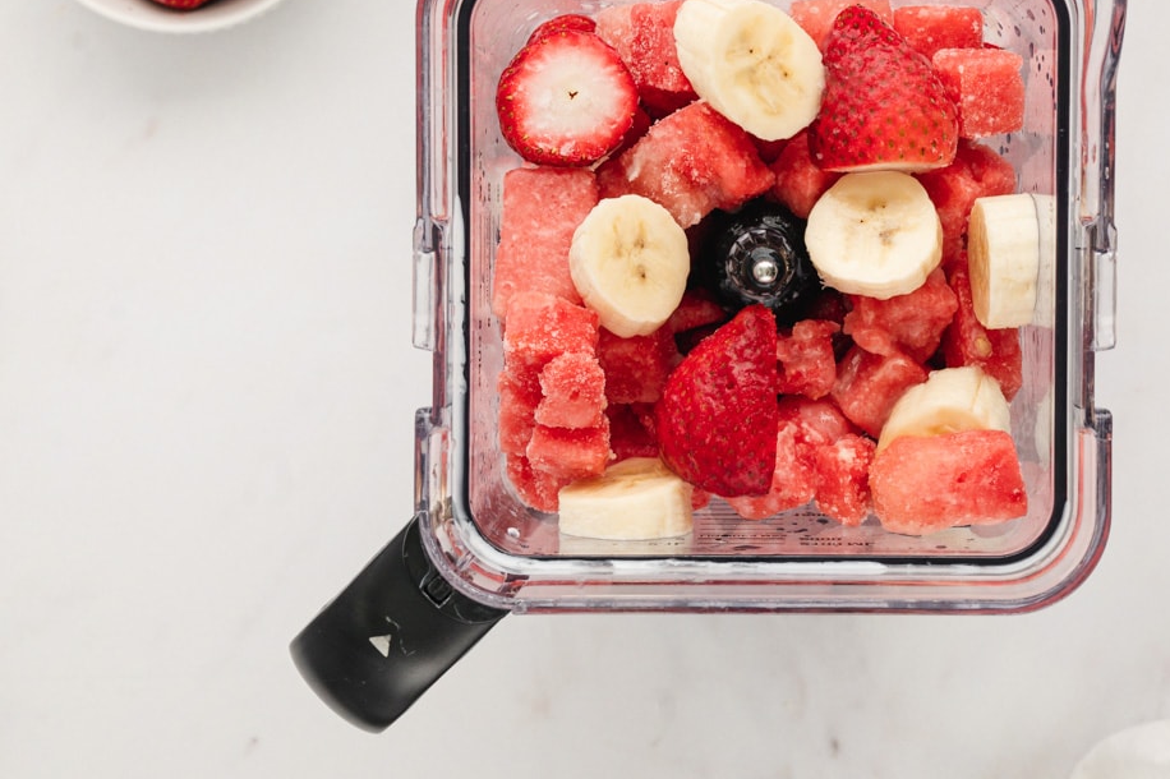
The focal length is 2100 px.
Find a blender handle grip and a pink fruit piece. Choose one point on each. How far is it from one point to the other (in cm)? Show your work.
Blender handle grip: pixel (390, 634), depth ≈ 50.3 cm
Pink fruit piece: pixel (691, 165), depth ≈ 48.1 cm
Gap across the image ≈ 13.3 cm
Depth gap = 50.3 - 48.1 = 2.2 cm
Distance = √(gap across the image² + depth gap²) = √(13.3² + 2.2²) = 13.5 cm
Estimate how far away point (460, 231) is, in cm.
49.8
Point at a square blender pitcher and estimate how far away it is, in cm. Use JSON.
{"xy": [751, 281], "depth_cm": 48.3}
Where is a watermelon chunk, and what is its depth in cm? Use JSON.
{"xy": [948, 482], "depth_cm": 47.5}
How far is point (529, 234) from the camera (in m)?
0.486
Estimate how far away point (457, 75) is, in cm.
50.2
